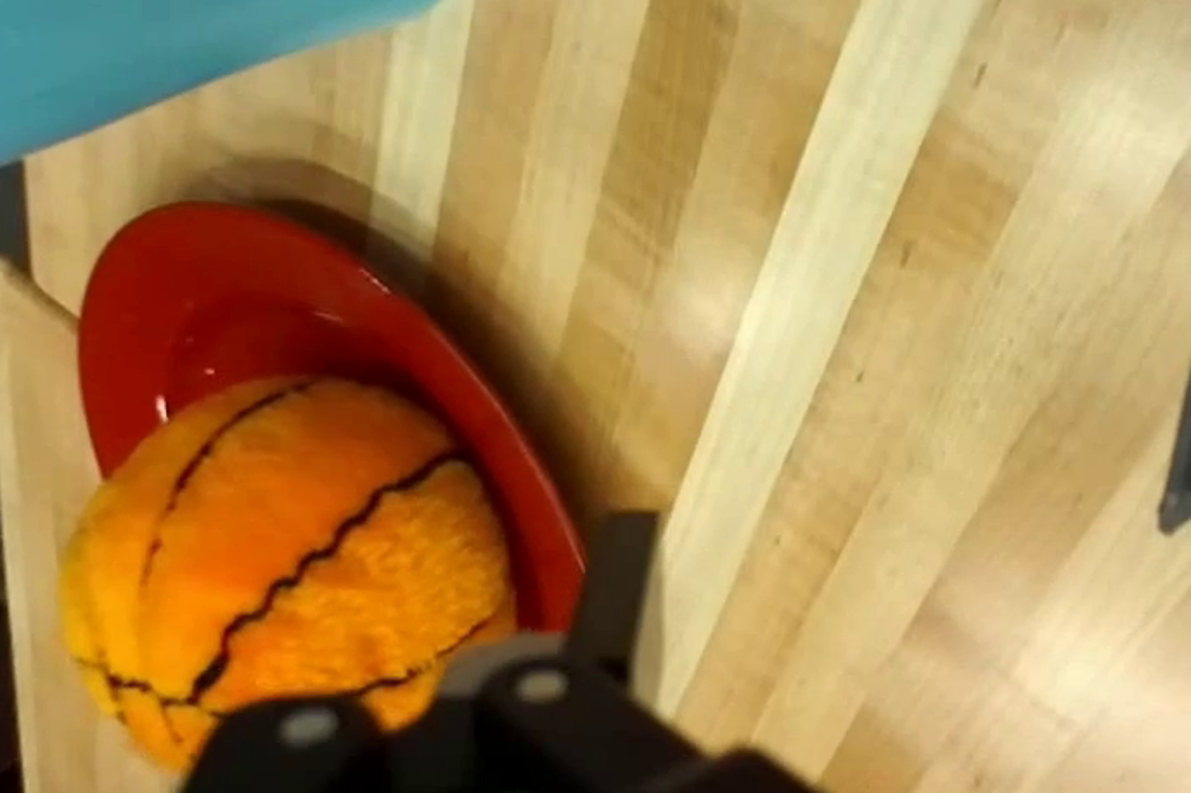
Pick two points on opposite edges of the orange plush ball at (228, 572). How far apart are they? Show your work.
Physical span: about 12.9 cm
Endpoints: (62, 604), (498, 522)
Apparent span = sqrt((498 - 62)^2 + (604 - 522)^2) = 444 px
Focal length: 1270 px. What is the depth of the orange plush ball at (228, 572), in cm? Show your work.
Distance from the camera = focal length * physical span / apparent span = 1270 * 12.9 / 444 = 36.9 cm
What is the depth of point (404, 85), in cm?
37.1
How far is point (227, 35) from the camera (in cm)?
28.7
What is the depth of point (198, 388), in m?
0.48
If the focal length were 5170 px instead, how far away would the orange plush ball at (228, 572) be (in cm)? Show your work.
Distance from the camera = focal length * physical span / apparent span = 5170 * 12.9 / 444 = 150.2 cm
